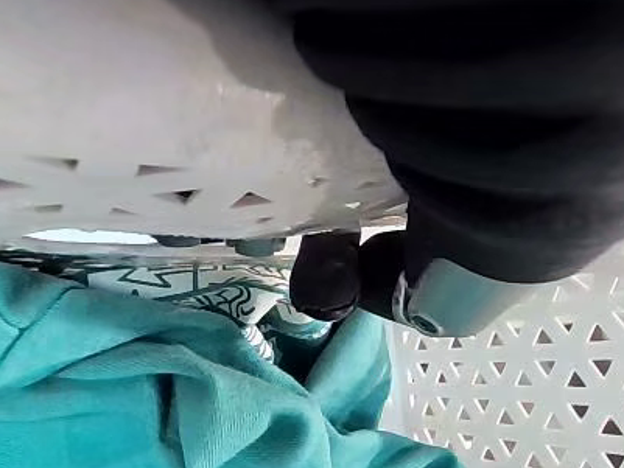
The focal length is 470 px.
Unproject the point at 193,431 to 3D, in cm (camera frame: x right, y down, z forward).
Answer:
(-3.1, 5.1, 12.0)

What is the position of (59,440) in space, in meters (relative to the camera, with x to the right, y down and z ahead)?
(-0.065, 0.054, 0.118)

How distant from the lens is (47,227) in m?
0.094

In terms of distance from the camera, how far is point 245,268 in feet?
0.507

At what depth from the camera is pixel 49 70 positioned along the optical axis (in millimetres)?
52

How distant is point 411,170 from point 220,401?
0.274 feet

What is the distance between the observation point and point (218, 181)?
0.253 ft

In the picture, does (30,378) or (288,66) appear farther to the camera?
(30,378)

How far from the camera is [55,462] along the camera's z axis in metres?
0.116

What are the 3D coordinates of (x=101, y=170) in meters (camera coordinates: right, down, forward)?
(-0.032, -0.010, 0.068)

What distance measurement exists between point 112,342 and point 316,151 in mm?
85

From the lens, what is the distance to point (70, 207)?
0.082 m

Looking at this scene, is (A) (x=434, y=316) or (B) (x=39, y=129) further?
(A) (x=434, y=316)

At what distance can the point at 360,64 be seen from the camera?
55 millimetres

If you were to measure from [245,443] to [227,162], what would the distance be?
83mm

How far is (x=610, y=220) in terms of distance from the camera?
2.52 inches

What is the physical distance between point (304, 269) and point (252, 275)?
38mm

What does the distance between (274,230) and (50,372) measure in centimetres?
7.1

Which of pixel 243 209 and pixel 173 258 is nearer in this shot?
pixel 243 209

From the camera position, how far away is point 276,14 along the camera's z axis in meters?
0.056

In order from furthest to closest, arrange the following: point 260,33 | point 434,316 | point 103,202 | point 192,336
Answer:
point 192,336, point 434,316, point 103,202, point 260,33

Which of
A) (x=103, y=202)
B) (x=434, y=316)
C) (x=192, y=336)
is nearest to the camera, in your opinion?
(x=103, y=202)

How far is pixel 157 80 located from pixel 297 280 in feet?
0.246
